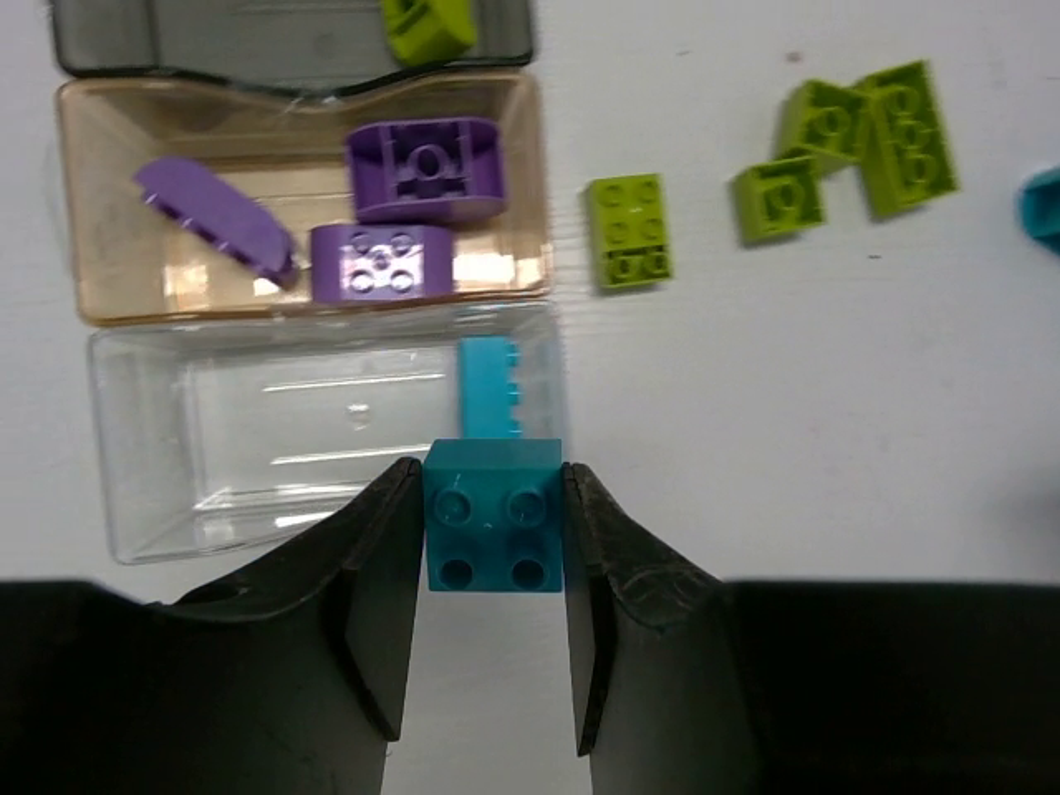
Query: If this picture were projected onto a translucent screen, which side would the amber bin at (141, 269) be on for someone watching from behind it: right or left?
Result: right
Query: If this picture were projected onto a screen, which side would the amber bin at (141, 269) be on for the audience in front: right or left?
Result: left
